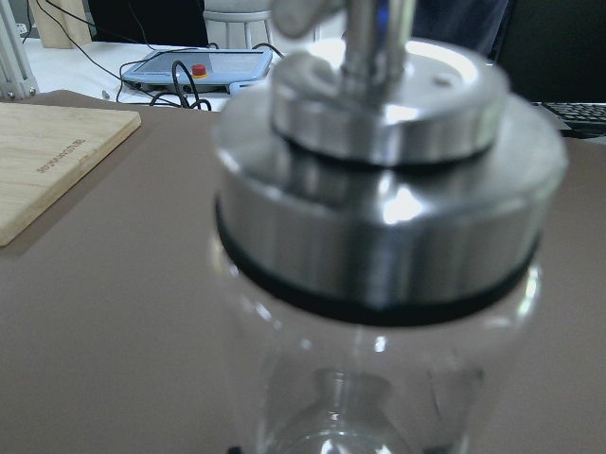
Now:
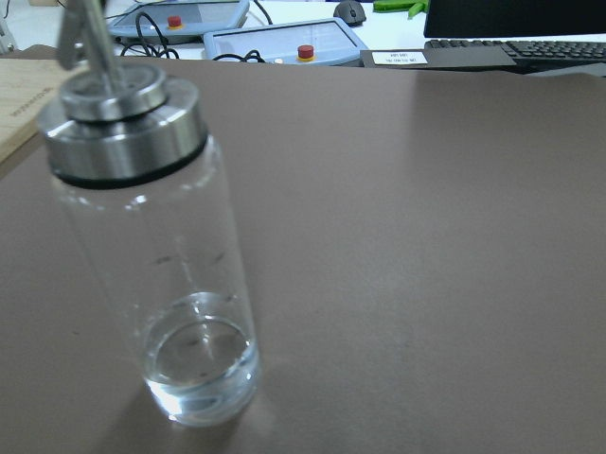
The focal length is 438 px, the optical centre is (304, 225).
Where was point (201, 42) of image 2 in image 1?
[225, 91]
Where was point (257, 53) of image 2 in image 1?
hidden
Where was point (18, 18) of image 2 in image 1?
[30, 60]
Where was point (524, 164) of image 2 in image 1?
out of view
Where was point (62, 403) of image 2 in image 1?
out of view
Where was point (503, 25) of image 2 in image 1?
[572, 89]
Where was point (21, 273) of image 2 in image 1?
[57, 387]
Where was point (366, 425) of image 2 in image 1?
out of view
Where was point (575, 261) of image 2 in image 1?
out of view
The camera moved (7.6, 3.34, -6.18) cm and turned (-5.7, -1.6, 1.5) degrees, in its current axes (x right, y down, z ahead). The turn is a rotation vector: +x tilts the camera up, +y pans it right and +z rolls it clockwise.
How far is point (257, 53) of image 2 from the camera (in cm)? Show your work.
Same point in image 1: hidden, so can't triangulate
Depth ≈ 66.6 cm
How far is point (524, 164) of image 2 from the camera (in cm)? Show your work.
Same point in image 1: out of view, so can't triangulate
Depth ≈ 39.8 cm
